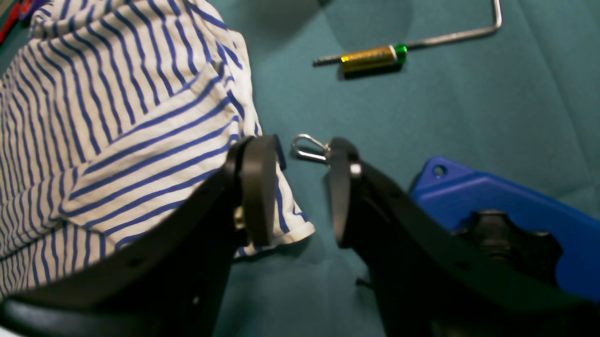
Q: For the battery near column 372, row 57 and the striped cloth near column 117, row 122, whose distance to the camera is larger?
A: the striped cloth
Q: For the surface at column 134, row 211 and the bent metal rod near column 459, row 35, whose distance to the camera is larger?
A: the surface at column 134, row 211
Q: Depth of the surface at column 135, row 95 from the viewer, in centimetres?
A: 26.3cm
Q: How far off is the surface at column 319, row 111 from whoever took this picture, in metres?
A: 0.220m
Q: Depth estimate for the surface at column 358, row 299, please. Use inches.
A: 8.1in
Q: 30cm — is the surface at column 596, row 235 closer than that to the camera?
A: yes
